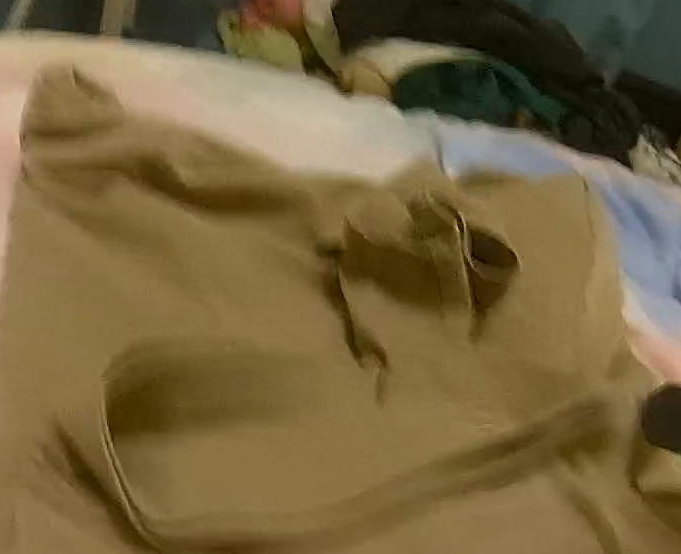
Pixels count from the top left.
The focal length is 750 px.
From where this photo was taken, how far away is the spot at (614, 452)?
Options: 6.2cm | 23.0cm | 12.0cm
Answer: 23.0cm
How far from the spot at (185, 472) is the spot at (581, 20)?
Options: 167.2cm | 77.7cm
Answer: 167.2cm
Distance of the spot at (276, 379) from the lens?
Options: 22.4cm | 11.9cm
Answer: 22.4cm
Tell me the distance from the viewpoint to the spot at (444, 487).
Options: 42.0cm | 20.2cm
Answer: 20.2cm
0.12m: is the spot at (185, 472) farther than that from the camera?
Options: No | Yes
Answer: Yes
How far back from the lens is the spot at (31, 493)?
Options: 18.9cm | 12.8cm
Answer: 18.9cm
